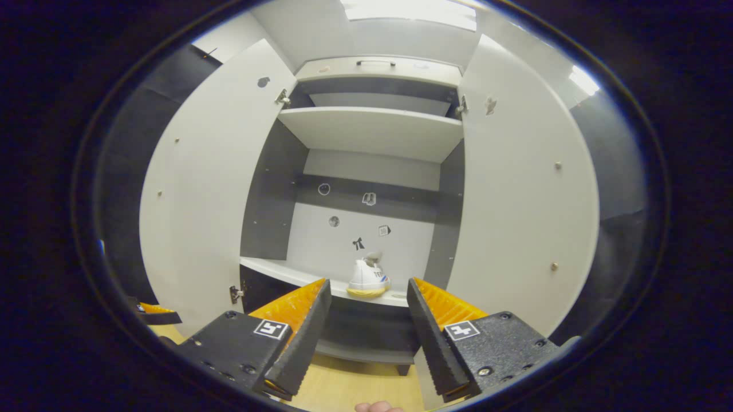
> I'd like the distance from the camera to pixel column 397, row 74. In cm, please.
36.3 centimetres.
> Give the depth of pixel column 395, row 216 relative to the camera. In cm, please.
Its depth is about 59.8 centimetres.
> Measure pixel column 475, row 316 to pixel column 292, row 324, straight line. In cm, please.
The distance is about 10.3 centimetres.
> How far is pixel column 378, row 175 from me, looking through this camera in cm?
62.4 centimetres, roughly.
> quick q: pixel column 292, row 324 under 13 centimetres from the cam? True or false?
True
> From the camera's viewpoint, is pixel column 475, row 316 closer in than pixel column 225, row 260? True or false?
True
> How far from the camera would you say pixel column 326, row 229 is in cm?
Estimated at 61.6 centimetres.
